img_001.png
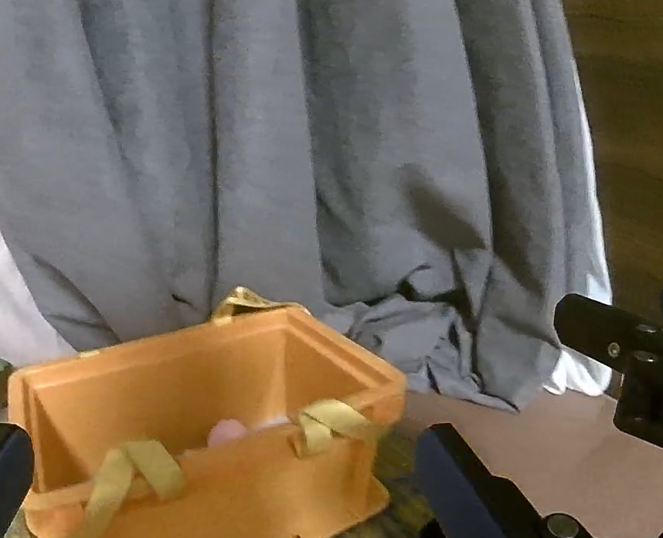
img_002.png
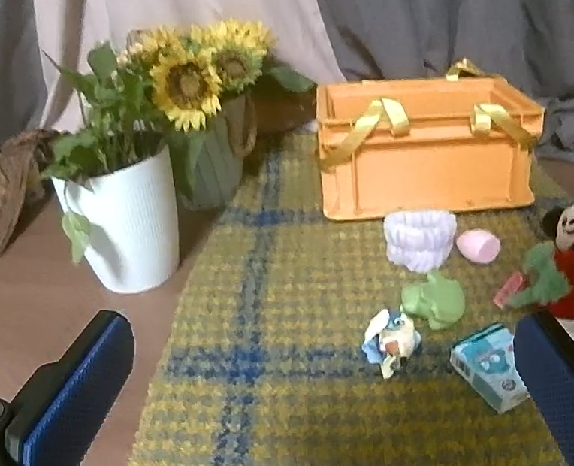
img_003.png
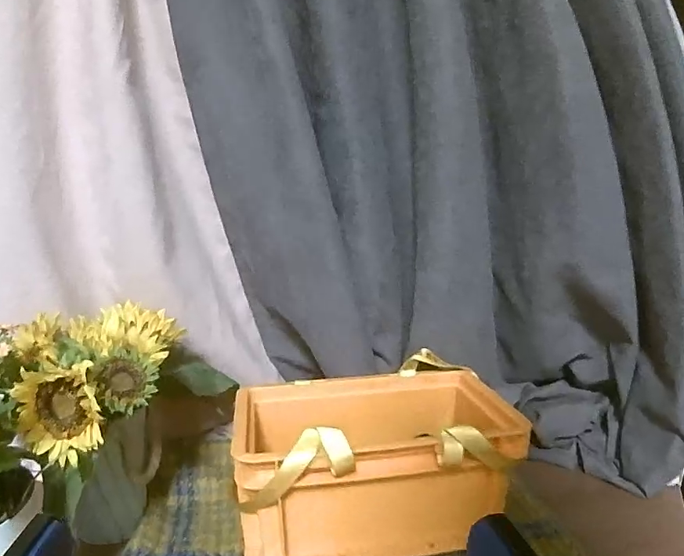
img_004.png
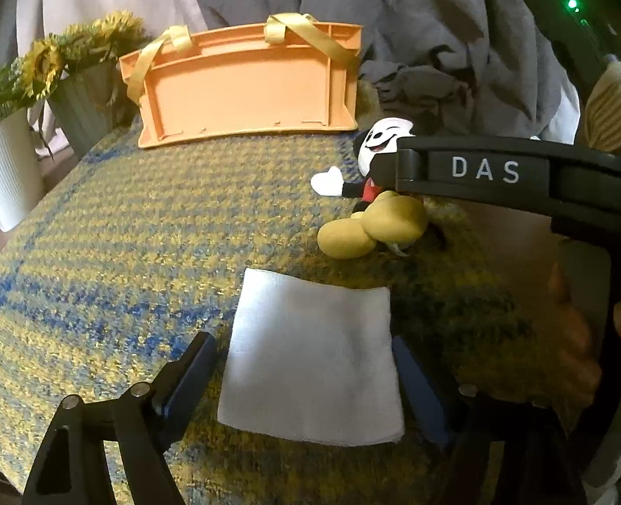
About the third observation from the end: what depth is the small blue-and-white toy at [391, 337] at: approx. 362 mm
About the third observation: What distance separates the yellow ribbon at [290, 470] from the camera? approx. 377 mm
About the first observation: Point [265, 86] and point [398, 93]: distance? approx. 139 mm
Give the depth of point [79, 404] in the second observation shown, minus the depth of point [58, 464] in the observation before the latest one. -263 mm
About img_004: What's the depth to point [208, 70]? approx. 238 mm
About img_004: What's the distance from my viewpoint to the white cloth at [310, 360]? approx. 107 mm
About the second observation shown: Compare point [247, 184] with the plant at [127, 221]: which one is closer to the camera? the plant at [127, 221]
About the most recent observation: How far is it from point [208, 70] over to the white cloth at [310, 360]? approx. 304 mm
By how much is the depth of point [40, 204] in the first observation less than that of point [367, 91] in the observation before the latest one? 196 mm
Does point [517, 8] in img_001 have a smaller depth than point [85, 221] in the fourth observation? no
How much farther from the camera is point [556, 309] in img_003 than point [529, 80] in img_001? 184 mm
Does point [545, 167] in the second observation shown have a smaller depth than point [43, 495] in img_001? no
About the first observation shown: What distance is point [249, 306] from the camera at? approx. 456 mm
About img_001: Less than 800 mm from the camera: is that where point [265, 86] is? yes
